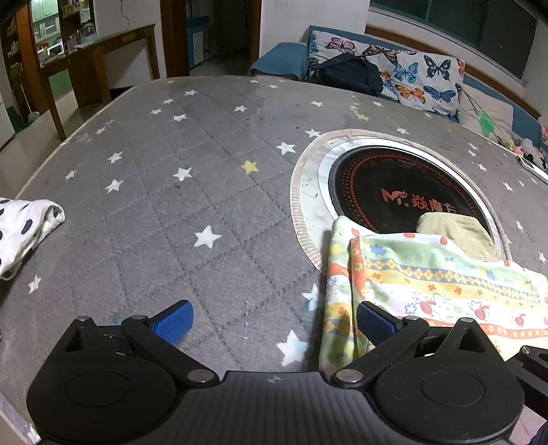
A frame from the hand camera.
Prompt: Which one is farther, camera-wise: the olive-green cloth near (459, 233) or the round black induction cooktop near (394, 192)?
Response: the round black induction cooktop

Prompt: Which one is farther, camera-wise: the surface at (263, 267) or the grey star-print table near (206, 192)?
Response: the grey star-print table near (206, 192)

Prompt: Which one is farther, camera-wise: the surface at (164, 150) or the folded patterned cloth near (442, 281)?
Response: the surface at (164, 150)

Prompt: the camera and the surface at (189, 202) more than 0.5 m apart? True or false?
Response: false

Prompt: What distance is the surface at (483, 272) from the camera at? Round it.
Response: 19 cm

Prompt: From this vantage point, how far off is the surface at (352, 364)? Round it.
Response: 7 cm

